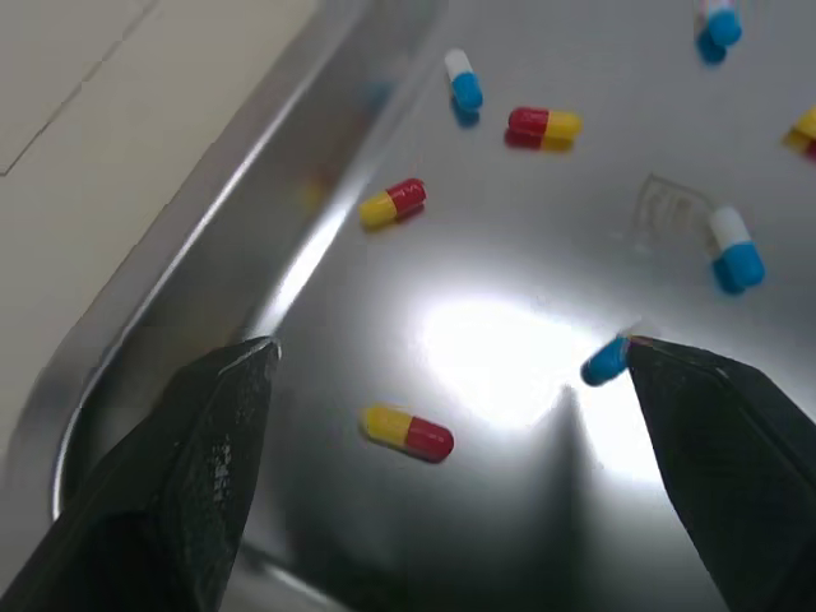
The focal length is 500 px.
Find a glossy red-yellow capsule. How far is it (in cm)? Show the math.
Pixel: (409, 432)
Endpoints: (361, 416), (452, 450)
Apparent size = sqrt((452 - 361)^2 + (450 - 416)^2) = 97 px
Physical size: about 2.1 cm
Distance = focal length * physical size / apparent size = 500 * 2.1 / 97 = 10.8 cm
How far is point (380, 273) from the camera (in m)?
0.127
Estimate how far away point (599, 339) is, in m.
0.120
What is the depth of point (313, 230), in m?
0.131
